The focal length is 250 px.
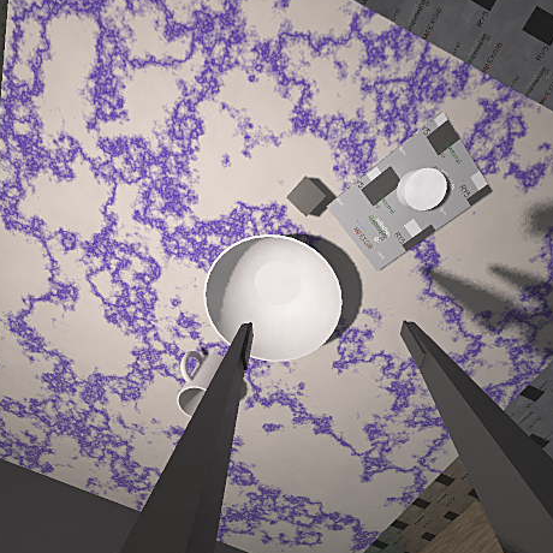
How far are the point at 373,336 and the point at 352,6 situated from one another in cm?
47.4

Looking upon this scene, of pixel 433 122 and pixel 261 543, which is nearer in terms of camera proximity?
pixel 433 122

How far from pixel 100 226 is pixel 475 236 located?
23.77 inches

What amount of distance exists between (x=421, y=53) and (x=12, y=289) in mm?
771

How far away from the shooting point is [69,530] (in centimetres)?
62.6

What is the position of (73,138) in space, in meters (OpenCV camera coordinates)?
(-0.303, -0.212, 0.387)

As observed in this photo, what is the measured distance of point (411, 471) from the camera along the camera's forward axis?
53.6cm

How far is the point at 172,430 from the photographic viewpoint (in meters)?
0.580

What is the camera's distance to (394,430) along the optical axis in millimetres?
504

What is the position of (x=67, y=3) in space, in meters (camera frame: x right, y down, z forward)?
(-0.272, -0.363, 0.326)

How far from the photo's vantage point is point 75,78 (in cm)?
35.7

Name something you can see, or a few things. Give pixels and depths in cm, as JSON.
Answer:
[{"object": "bowl", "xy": [273, 296], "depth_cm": 43.1}, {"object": "mug", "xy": [196, 380], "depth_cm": 43.0}, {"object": "book", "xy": [381, 206], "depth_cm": 34.6}, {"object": "cube", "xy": [305, 196], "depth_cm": 33.3}, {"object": "cap", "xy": [422, 189], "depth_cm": 30.5}]

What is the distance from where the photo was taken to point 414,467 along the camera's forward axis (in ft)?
1.741

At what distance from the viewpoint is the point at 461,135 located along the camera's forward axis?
1.026 feet

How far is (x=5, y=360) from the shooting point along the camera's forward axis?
0.566 meters

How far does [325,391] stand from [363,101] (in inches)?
19.43
